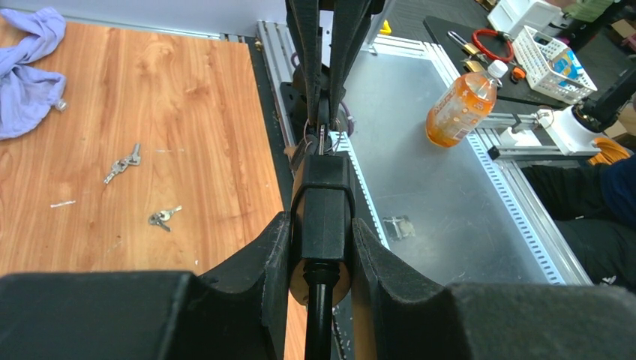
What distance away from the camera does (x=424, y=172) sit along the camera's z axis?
68.3 cm

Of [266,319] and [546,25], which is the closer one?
[266,319]

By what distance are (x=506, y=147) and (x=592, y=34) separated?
11.850 ft

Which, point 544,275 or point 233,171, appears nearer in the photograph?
point 233,171

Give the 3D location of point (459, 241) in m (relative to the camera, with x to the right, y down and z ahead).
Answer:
(0.258, 0.110, 0.614)

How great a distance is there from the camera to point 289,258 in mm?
115

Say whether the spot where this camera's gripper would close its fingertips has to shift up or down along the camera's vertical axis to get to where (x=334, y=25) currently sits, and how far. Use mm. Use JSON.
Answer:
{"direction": "up", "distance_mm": 98}

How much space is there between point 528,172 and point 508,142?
10.55 inches

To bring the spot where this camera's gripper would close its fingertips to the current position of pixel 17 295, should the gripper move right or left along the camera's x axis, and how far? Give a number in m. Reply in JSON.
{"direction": "left", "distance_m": 0.031}

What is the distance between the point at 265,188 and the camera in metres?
0.53

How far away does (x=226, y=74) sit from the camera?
2.106 feet

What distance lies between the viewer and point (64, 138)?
1.521ft

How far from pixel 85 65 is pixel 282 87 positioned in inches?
13.30

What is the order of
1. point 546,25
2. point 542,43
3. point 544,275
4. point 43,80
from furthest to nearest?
1. point 546,25
2. point 542,43
3. point 544,275
4. point 43,80

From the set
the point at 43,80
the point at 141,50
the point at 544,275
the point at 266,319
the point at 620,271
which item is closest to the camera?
the point at 266,319

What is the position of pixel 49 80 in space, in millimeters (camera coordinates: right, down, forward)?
(-425, -159, 496)

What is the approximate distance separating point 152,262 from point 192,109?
27.7 centimetres

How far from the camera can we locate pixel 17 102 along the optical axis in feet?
1.47

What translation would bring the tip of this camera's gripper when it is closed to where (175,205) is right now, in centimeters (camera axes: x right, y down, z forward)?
(-21.4, 1.3, 31.9)

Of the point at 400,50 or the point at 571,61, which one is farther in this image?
the point at 571,61

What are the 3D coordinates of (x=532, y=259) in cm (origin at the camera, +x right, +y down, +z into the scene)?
(42.6, 15.5, 65.5)

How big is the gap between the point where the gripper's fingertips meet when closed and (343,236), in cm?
3.4

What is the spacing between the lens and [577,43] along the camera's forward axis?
3.32m

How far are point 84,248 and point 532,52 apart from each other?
4.599 feet

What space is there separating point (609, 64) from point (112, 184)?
17.010 feet

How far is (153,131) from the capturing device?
0.52 meters

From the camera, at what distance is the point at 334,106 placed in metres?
0.18
